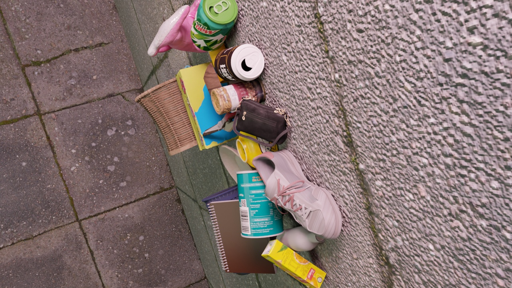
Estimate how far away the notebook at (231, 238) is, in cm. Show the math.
Opposite edges: (233, 200), (250, 273)
Actual size ≈ 21.0 cm
Size in the image = √((250 - 233)² + (273 - 200)²) = 75 px
Focal length ≈ 370 px
Depth = focal length · actual size / size in the image = 370 · 21.0 / 75 = 103.6 cm
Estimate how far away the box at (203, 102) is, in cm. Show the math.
Opposite edges: (188, 67), (217, 145)
Actual size ≈ 22.6 cm
Size in the image = √((217 - 188)² + (145 - 67)²) = 83 px
Depth = focal length · actual size / size in the image = 370 · 22.6 / 83 = 100.7 cm
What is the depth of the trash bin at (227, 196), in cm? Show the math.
Opposite edges: (230, 187), (240, 275)
Actual size ≈ 27.0 cm
Size in the image = √((240 - 230)² + (275 - 187)²) = 89 px
Depth = focal length · actual size / size in the image = 370 · 27.0 / 89 = 112.2 cm
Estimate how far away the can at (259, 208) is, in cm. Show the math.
Opposite edges: (255, 170), (260, 237)
Actual size ≈ 15.4 cm
Size in the image = √((260 - 255)² + (237 - 170)²) = 67 px
Depth = focal length · actual size / size in the image = 370 · 15.4 / 67 = 85.0 cm
